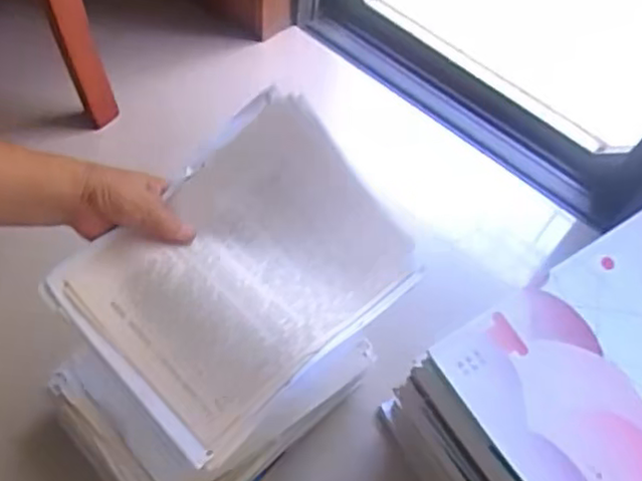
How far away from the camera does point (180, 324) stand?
0.554m

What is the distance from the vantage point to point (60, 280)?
0.538 meters

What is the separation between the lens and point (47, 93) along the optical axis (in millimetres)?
1289

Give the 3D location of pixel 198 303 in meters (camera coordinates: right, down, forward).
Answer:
(-0.108, 0.055, 0.560)

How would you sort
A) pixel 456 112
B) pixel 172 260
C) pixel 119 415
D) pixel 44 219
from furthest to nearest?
pixel 456 112
pixel 119 415
pixel 172 260
pixel 44 219

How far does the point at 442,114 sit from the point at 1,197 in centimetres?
76.5

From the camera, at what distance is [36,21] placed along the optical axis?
1.205 metres

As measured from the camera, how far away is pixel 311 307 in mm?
596

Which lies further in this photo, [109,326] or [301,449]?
[301,449]

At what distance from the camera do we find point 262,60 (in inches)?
46.52

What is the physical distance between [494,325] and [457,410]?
75 millimetres

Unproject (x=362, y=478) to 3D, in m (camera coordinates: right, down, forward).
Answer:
(0.043, 0.266, 0.737)

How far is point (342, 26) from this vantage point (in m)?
1.147

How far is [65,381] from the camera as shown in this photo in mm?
700

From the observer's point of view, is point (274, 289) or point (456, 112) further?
point (456, 112)

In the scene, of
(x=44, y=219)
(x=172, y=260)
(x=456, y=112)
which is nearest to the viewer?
(x=44, y=219)

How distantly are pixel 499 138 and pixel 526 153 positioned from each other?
4.6 cm

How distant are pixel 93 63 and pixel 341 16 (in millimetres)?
448

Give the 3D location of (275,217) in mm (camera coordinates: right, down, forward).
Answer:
(-46, -22, 636)

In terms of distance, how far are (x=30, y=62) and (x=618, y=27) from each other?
57.93 inches

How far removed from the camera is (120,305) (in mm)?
552

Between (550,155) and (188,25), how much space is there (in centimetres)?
65.3

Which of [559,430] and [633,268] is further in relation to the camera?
[633,268]
